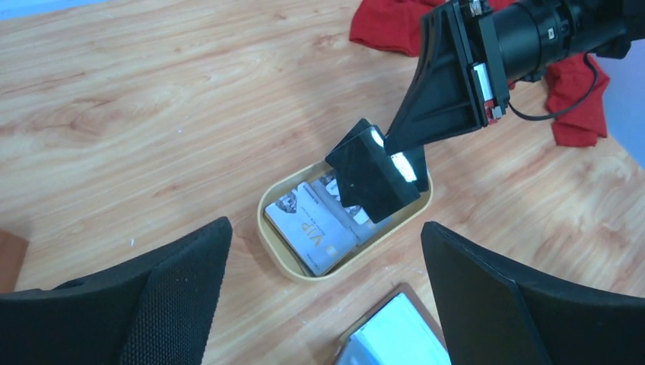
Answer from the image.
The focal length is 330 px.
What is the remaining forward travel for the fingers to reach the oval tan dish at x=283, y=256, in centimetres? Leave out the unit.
7
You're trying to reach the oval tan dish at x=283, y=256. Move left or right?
left
